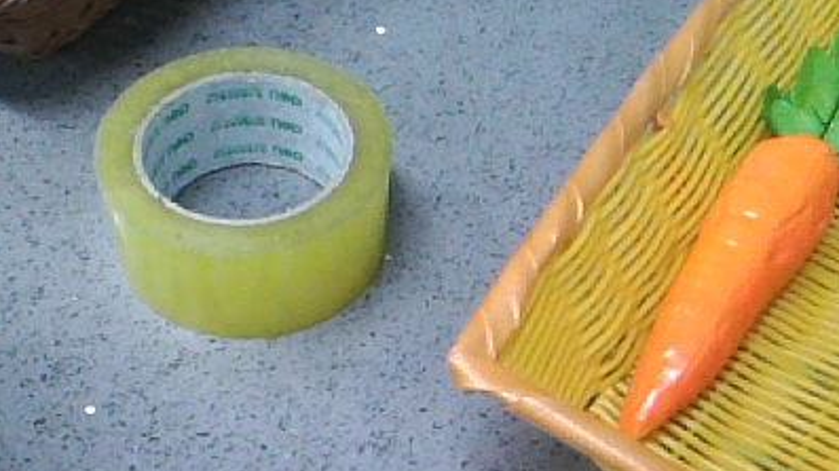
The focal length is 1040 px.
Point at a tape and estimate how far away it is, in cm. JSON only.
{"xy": [206, 112], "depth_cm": 41.9}
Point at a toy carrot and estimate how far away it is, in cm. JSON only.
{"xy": [770, 216], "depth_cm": 36.5}
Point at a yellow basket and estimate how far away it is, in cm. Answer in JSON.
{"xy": [821, 461], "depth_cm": 34.7}
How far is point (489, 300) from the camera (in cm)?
31.5
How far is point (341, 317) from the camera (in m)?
0.398
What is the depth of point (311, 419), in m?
0.371
